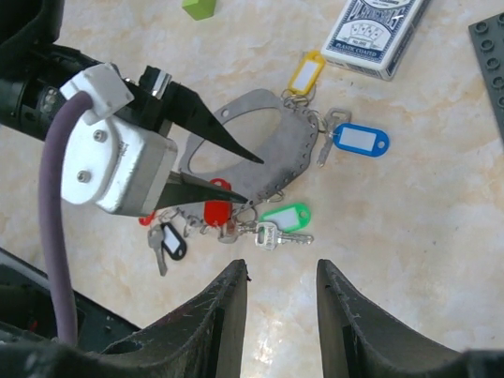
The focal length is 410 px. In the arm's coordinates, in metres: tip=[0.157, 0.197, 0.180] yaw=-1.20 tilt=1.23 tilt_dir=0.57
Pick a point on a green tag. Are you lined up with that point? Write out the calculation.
Green tag: pixel (290, 217)
Going straight down, the gripper lands at: (396, 302)
Error right in the picture ≈ -0.083 m
Error up in the picture ≈ 0.075 m
Picture right, in the arm's axes = (cos(yaw), sin(yaw)) = (cos(-1.20), sin(-1.20)) = (0.362, -0.932)
Picture up, in the arm's axes = (-sin(yaw), cos(yaw)) = (0.932, 0.362)
Move = error right * picture right + error up * picture up = -0.083 * (0.362, -0.932) + 0.075 * (0.932, 0.362) = (0.040, 0.105) m
Goal = tip + move = (0.157, 0.197) + (0.040, 0.105) = (0.197, 0.302) m
Distance to move = sqrt(0.040^2 + 0.105^2) = 0.112 m
Lined up (within 0.02 m)? 0.112 >= 0.02, so no
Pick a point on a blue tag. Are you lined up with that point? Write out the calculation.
Blue tag: pixel (363, 140)
Going straight down, the gripper lands at: (396, 302)
Error right in the picture ≈ -0.016 m
Error up in the picture ≈ 0.131 m
Picture right, in the arm's axes = (cos(yaw), sin(yaw)) = (cos(-1.20), sin(-1.20)) = (0.362, -0.932)
Picture up, in the arm's axes = (-sin(yaw), cos(yaw)) = (0.932, 0.362)
Move = error right * picture right + error up * picture up = -0.016 * (0.362, -0.932) + 0.131 * (0.932, 0.362) = (0.116, 0.062) m
Goal = tip + move = (0.157, 0.197) + (0.116, 0.062) = (0.273, 0.259) m
Distance to move = sqrt(0.116^2 + 0.062^2) = 0.132 m
Lined up (within 0.02 m)? 0.132 >= 0.02, so no
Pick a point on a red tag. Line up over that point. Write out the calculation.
Red tag: pixel (216, 212)
Going straight down, the gripper lands at: (396, 302)
Error right in the picture ≈ -0.151 m
Error up in the picture ≈ 0.084 m
Picture right, in the arm's axes = (cos(yaw), sin(yaw)) = (cos(-1.20), sin(-1.20)) = (0.362, -0.932)
Picture up, in the arm's axes = (-sin(yaw), cos(yaw)) = (0.932, 0.362)
Move = error right * picture right + error up * picture up = -0.151 * (0.362, -0.932) + 0.084 * (0.932, 0.362) = (0.024, 0.171) m
Goal = tip + move = (0.157, 0.197) + (0.024, 0.171) = (0.181, 0.368) m
Distance to move = sqrt(0.024^2 + 0.171^2) = 0.173 m
Lined up already (within 0.02 m)? 0.173 >= 0.02, so no
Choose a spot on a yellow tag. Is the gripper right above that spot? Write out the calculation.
Yellow tag: pixel (304, 77)
Going straight down, the gripper lands at: (396, 302)
Error right in the picture ≈ -0.066 m
Error up in the picture ≈ 0.206 m
Picture right, in the arm's axes = (cos(yaw), sin(yaw)) = (cos(-1.20), sin(-1.20)) = (0.362, -0.932)
Picture up, in the arm's axes = (-sin(yaw), cos(yaw)) = (0.932, 0.362)
Move = error right * picture right + error up * picture up = -0.066 * (0.362, -0.932) + 0.206 * (0.932, 0.362) = (0.168, 0.136) m
Goal = tip + move = (0.157, 0.197) + (0.168, 0.136) = (0.325, 0.333) m
Distance to move = sqrt(0.168^2 + 0.136^2) = 0.216 m
Lined up (within 0.02 m)? 0.216 >= 0.02, so no
